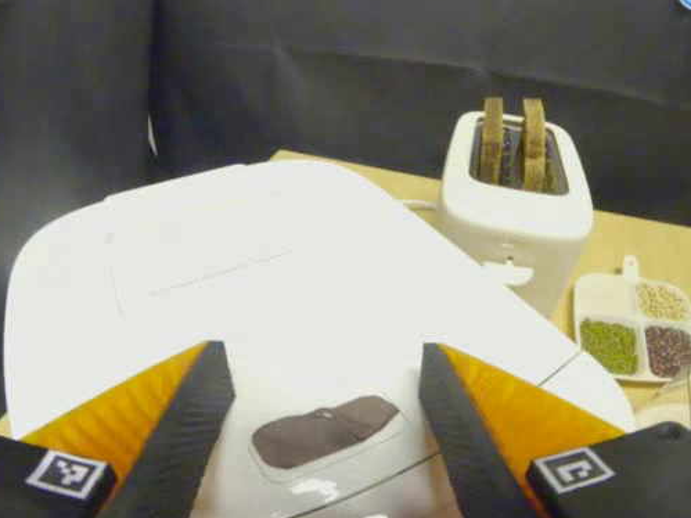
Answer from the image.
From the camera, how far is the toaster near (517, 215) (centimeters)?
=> 35.0
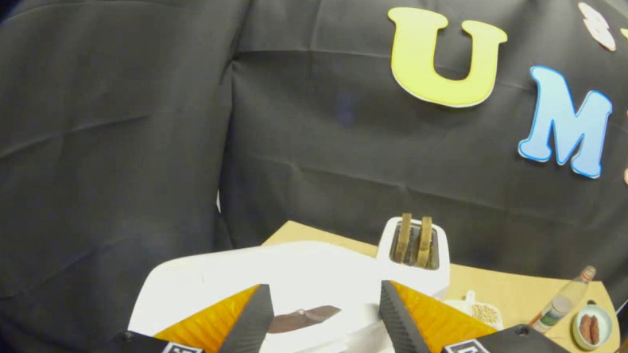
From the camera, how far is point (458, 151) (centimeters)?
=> 61.9
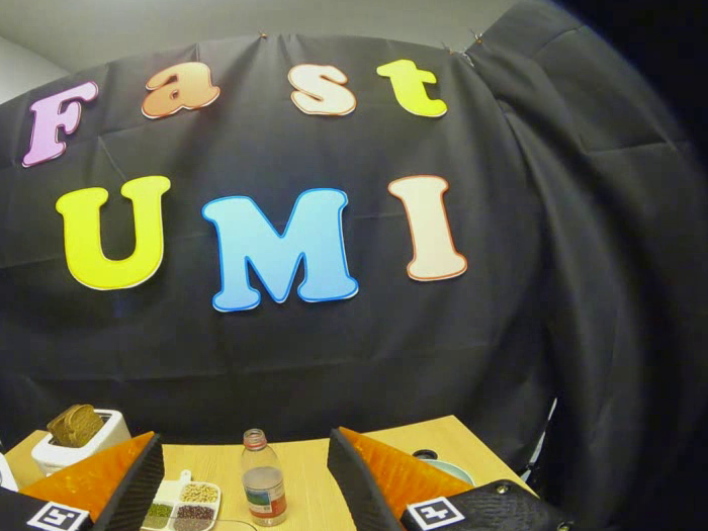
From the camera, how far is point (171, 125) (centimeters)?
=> 69.8
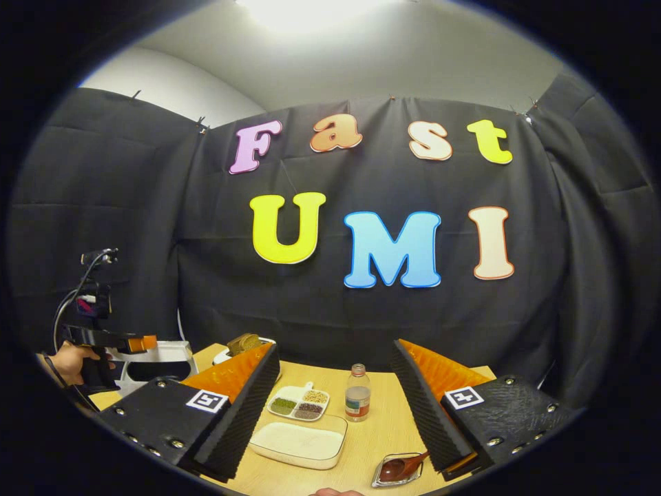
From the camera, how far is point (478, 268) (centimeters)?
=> 67.6
